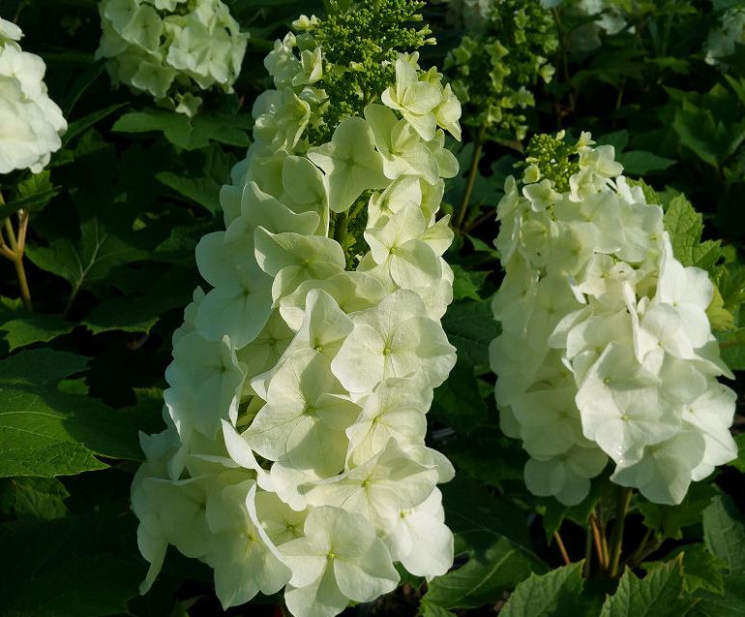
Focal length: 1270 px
**Question:** please estimate depth for the white blossom cluster in background at pixel 604,340
Report lengths in cm.
**Answer:** I'd estimate 54.2 cm.

**Question:** Please report the distance between the lens and the thin branch at pixel 471,177. Report lengths in cm.
**Answer:** 80.7 cm or so.

**Question:** How far apart, point to point, are the white blossom cluster in background at pixel 604,340 and the thin branch at pixel 471,177 (cm)?
**Answer:** About 28.4 cm apart.

